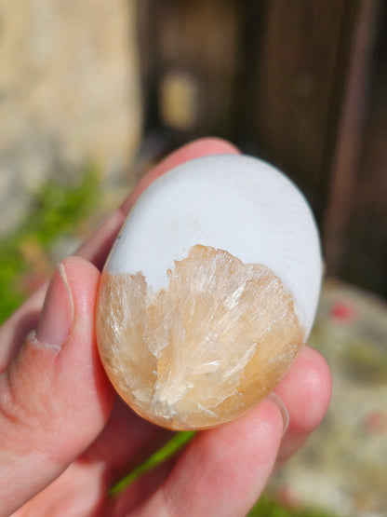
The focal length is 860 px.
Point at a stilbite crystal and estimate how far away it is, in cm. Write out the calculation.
Location: (207, 292)
Edge pixels: (159, 424), (258, 161)
Apparent span = sqrt((258 - 159)**2 + (424 - 161)**2) = 281 px
Real span ~ 5.0 cm
Distance = focal length * real span / apparent span = 860 * 5.0 / 281 = 15.3 cm
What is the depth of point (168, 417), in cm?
14.9
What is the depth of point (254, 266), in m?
0.16
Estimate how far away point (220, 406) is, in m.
0.15
